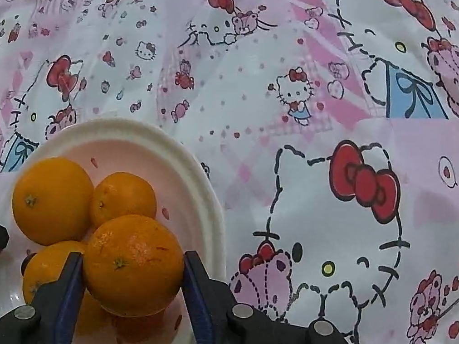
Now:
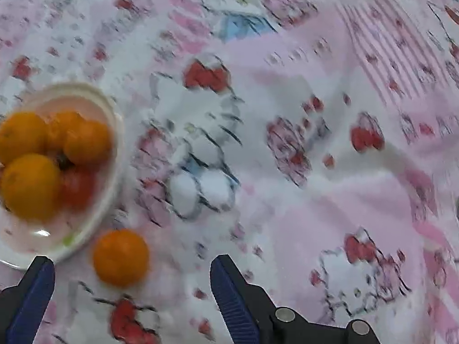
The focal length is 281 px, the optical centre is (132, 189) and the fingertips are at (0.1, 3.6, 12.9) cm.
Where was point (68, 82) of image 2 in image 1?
[131, 121]
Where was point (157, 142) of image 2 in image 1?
[270, 268]
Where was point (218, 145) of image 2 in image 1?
[359, 306]
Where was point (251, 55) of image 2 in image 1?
[424, 158]
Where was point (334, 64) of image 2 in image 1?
out of view
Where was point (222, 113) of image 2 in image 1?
[381, 264]
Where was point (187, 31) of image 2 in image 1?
[329, 75]
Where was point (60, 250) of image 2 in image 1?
out of view
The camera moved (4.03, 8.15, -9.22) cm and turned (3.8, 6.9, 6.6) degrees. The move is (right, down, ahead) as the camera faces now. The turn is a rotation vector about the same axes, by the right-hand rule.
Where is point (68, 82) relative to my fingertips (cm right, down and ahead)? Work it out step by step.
In image 1: (131, 121)
Lens distortion: too large to triangulate
Estimated depth ≈ 27.5 cm
Right of the camera ≈ -6.7 cm
Down from the camera ≈ -11.2 cm
From the fingertips = (right, down, depth) - fingertips = (-6.7, -11.2, 27.5) - (0.1, 3.6, 12.9) = (-6.8, -14.8, 14.6) cm
Would closing now pinch that exact spot? no
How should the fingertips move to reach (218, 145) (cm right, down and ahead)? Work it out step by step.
In image 1: (359, 306)
Lens distortion: too large to triangulate
Estimated depth ≈ 19.3 cm
Right of the camera ≈ 6.2 cm
Down from the camera ≈ -3.2 cm
From the fingertips = (right, down, depth) - fingertips = (6.2, -3.2, 19.3) - (0.1, 3.6, 12.9) = (6.1, -6.8, 6.4) cm
Would closing now pinch that exact spot? no
